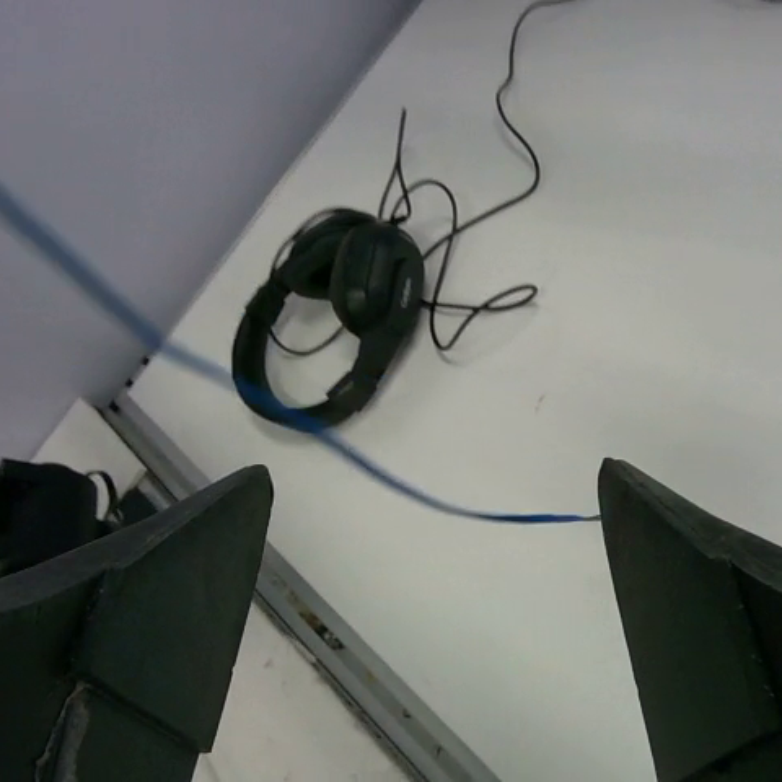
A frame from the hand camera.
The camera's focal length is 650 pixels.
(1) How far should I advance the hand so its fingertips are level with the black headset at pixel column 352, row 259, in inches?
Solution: 11.2in.
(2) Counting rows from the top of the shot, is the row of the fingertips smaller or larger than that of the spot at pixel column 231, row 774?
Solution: Smaller.
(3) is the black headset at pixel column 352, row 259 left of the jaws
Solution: Yes.
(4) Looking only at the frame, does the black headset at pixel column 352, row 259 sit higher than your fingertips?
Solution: Yes.
